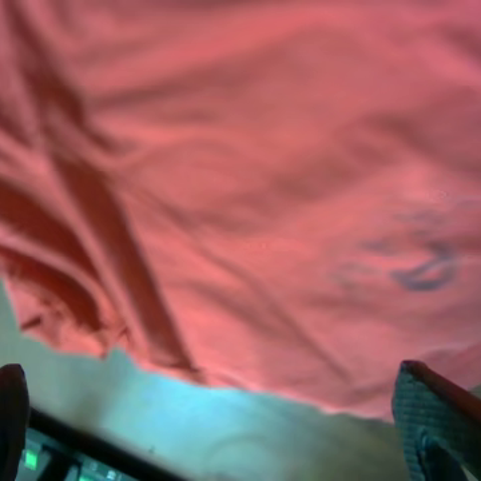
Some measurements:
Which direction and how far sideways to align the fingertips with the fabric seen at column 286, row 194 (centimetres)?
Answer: Roughly 5.0 centimeters right for the fabric.
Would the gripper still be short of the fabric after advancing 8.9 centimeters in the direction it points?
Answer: Yes
